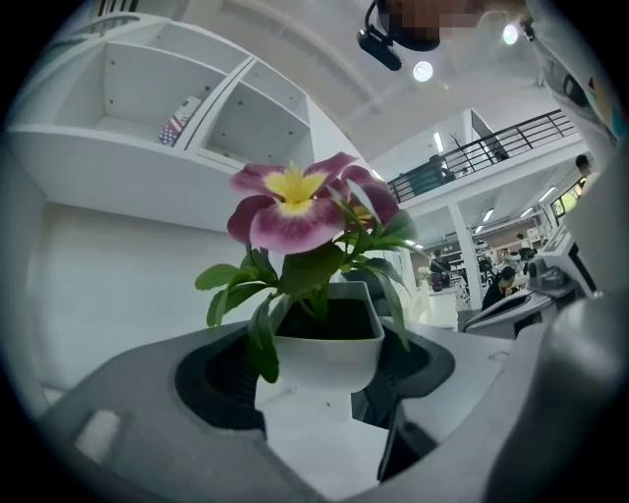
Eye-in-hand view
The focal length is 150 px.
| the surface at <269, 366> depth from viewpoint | 64 mm. |
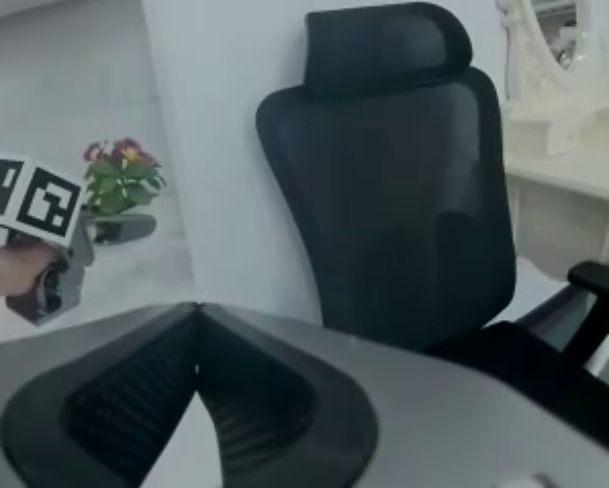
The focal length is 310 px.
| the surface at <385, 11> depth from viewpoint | 513 mm. |
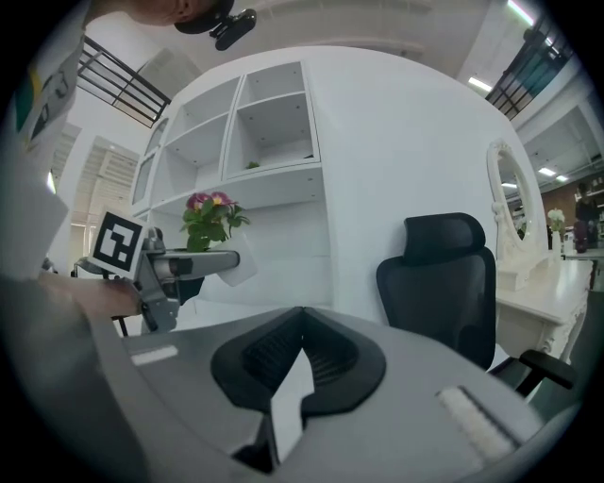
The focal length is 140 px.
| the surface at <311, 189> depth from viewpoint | 464 mm. |
